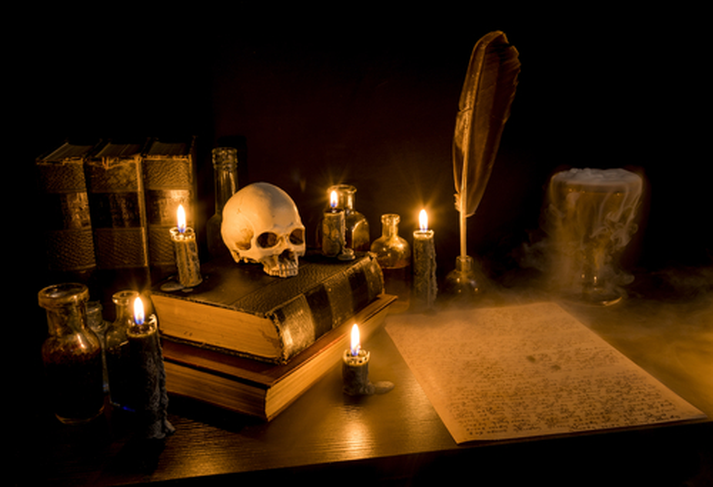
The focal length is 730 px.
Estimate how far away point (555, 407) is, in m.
0.58
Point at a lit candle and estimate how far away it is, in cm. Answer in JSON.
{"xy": [147, 374], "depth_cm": 53.5}
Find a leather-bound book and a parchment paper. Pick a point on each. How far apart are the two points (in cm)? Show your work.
Leather-bound book: at (268, 304), depth ≈ 58.3 cm
Parchment paper: at (526, 374), depth ≈ 63.0 cm
Difference across the image ≈ 22.5 cm
Depth difference = 63.0 - 58.3 = 4.7 cm
Straight-line distance = √(difference across the image² + depth difference²) = √(22.5² + 4.7²) = 23.0 cm
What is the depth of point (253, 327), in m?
0.58
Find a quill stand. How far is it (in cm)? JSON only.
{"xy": [478, 143], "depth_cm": 77.1}
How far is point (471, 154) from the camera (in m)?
0.77
